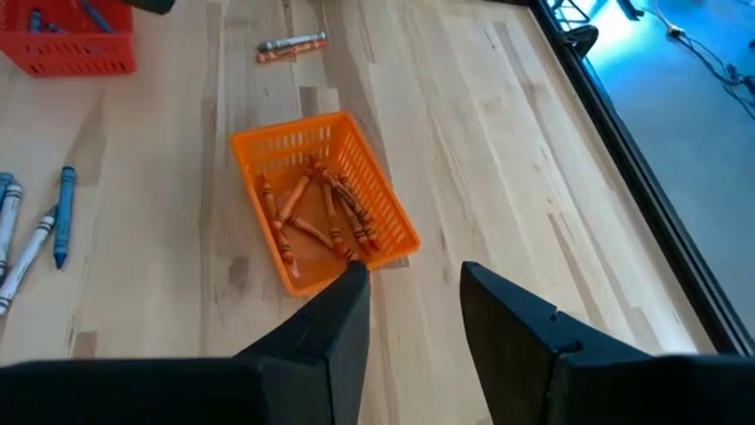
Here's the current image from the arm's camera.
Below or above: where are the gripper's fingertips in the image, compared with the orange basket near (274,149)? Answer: The gripper's fingertips appear below the orange basket near (274,149) in the image.
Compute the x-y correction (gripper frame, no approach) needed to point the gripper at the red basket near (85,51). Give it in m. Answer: The sideways and vertical offset from the gripper's axis to the red basket near (85,51) is 0.291m left and 0.072m up.
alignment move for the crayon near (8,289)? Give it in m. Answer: Centering the claw on the crayon near (8,289) means moving it 0.281m left and 0.092m down.
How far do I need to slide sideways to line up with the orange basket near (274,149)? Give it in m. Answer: The lateral shift required before the jaws line up with the orange basket near (274,149) is 0.113m left.
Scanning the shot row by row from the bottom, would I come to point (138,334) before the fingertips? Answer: Yes.
